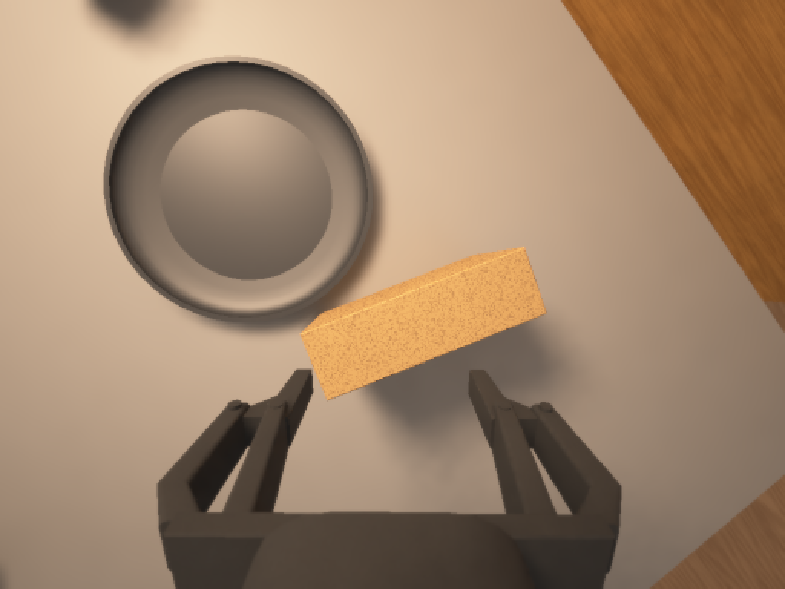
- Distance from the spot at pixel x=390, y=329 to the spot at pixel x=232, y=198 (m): 0.189
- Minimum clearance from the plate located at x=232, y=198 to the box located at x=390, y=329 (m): 0.011
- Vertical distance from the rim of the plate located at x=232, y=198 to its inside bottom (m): 0.014
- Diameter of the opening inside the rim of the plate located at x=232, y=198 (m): 0.205
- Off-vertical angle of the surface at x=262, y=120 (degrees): 90
